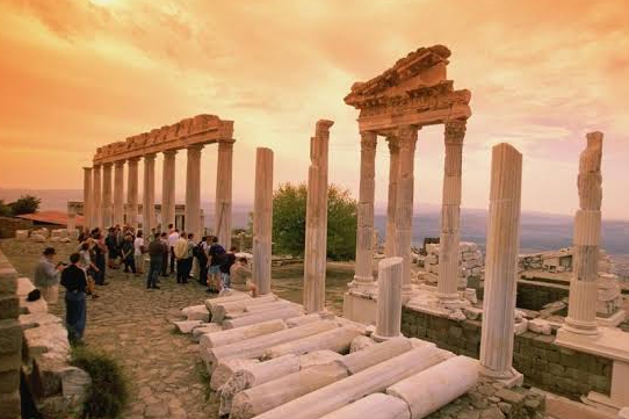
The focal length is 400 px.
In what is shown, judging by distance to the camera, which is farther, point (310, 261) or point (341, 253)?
point (341, 253)

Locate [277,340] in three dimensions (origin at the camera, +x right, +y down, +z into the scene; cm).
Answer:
(-66, 243, 744)

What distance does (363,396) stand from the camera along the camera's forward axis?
17.7 feet

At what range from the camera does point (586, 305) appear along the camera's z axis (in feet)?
29.9

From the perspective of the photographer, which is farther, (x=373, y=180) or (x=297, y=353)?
(x=373, y=180)

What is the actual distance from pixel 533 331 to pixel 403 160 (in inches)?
254

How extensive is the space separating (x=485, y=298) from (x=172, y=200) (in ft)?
52.6

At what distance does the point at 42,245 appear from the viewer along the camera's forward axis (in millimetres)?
23307

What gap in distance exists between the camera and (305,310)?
36.5 ft

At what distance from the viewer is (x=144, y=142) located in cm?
2126

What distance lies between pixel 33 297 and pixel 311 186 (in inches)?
260

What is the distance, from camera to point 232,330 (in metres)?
7.67

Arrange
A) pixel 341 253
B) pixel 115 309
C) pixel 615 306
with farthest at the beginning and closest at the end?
pixel 341 253 → pixel 615 306 → pixel 115 309

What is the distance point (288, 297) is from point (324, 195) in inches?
255

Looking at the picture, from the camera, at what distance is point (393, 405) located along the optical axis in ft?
16.3

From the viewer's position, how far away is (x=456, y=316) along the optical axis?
11248 millimetres

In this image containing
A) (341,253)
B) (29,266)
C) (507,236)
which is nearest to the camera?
(507,236)

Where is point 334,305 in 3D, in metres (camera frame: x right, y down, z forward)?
(0.82, 3.76, 15.56)

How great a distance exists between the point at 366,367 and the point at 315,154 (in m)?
6.29

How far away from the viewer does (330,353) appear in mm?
6657

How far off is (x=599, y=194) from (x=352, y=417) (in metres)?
8.52

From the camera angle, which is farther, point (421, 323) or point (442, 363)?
point (421, 323)

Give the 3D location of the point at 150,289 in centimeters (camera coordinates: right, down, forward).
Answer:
(-516, 254, 1302)
